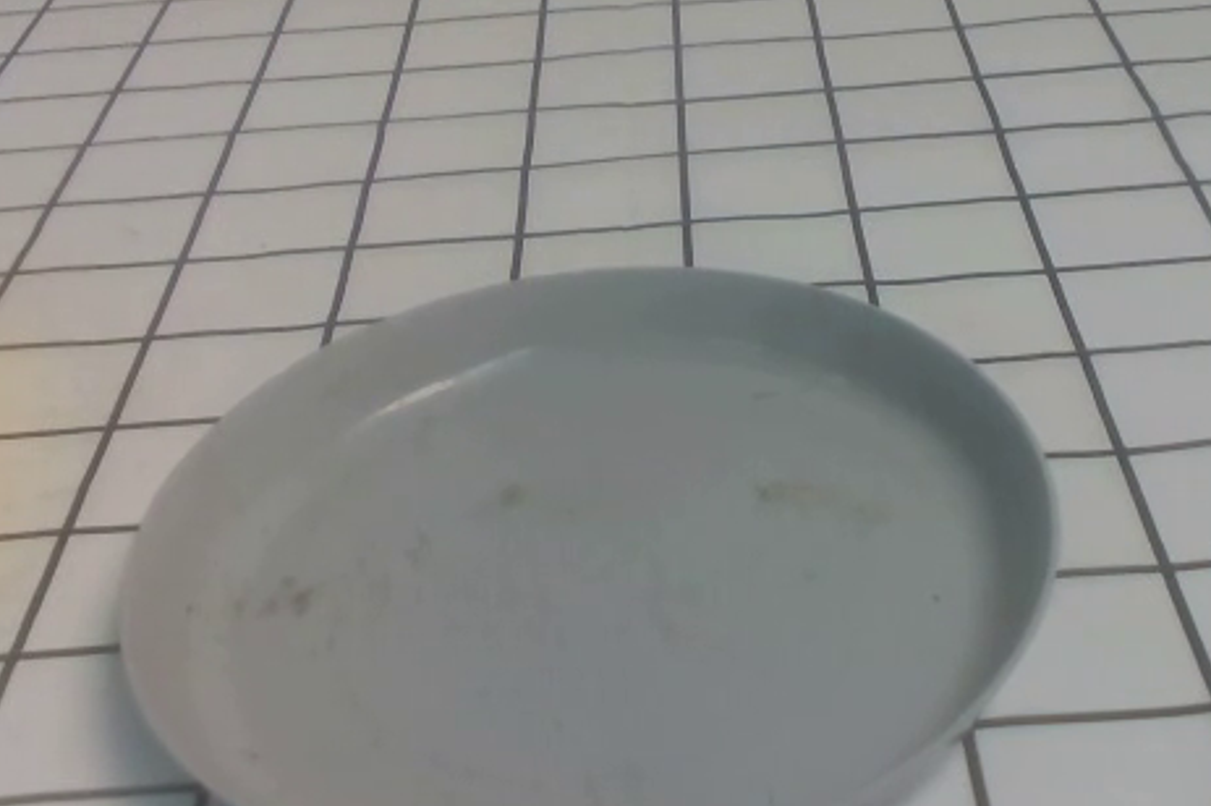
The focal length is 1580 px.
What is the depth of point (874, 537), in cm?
33.9
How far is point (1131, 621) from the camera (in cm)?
31.9
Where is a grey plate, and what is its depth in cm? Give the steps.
Location: (568, 582)
Opposite edges: (121, 591), (1050, 591)
Size in pixels = 1050 - 121 = 929 px
True size ≈ 18.5 cm
Depth = focal length * true size / size in pixels = 1580 * 18.5 / 929 = 31.5 cm
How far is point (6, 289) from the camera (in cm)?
44.4
